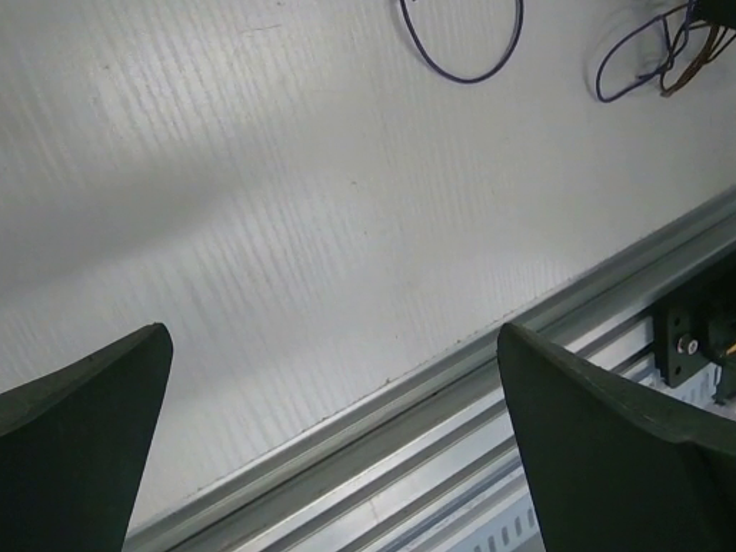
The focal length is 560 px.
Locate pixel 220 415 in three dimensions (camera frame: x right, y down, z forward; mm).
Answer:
(-66, 61, 240)

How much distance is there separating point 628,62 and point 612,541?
0.890ft

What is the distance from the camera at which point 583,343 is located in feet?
1.14

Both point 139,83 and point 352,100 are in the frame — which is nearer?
point 139,83

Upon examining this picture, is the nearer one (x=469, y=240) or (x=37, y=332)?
(x=37, y=332)

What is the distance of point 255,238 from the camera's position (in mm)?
225

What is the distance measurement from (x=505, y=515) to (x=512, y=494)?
0.02 m

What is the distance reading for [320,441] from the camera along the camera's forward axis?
272 mm

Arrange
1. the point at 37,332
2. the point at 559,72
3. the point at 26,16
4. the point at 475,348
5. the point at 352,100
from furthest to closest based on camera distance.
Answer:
the point at 475,348 → the point at 559,72 → the point at 352,100 → the point at 37,332 → the point at 26,16

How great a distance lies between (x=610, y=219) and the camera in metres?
0.32

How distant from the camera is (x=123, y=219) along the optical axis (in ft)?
0.65

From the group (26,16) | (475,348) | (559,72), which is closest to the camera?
(26,16)

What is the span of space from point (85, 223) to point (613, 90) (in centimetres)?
26.1

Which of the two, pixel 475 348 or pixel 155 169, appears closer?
pixel 155 169

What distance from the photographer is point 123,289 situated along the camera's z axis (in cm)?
20.5

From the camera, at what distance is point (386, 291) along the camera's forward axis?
264 millimetres

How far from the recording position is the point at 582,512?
101 mm

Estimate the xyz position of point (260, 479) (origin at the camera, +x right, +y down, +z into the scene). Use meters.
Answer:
(-0.052, 0.096, 0.261)

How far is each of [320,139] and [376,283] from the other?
72 millimetres

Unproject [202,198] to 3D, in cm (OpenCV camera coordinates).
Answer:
(-6.5, -3.0, 21.0)

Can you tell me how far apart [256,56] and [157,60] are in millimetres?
36

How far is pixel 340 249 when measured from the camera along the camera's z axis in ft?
0.81

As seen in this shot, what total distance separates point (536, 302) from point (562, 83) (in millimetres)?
115
